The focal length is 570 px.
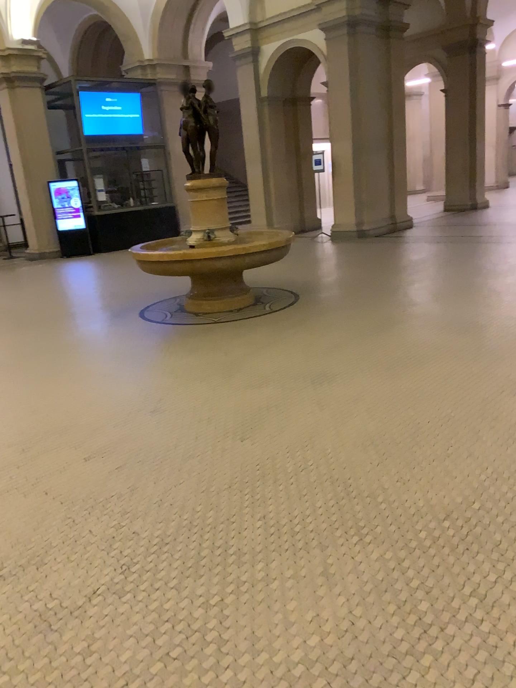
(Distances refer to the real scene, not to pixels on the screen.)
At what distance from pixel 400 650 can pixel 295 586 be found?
0.44 meters

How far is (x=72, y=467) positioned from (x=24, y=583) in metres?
0.95

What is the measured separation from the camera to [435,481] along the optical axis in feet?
8.78

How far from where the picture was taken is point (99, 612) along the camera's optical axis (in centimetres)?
205

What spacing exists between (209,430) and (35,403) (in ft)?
5.09

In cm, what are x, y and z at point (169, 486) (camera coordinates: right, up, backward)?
(-44, -75, -287)

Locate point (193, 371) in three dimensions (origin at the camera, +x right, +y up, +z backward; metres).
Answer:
(-0.51, -0.28, -4.59)

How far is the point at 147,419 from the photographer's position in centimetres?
374

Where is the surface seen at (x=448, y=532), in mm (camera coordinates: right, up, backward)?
(773, -787, -2297)

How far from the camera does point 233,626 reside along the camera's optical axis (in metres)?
1.93

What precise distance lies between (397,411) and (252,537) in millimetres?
1464

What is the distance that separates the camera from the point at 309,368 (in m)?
4.42

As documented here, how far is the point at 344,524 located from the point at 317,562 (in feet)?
0.88

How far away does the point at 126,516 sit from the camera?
8.67 ft

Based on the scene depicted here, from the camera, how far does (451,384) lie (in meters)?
3.82

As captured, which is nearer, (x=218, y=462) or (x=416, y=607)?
(x=416, y=607)

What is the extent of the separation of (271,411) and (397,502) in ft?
4.23

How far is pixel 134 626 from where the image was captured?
197cm

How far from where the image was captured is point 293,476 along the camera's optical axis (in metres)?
2.86
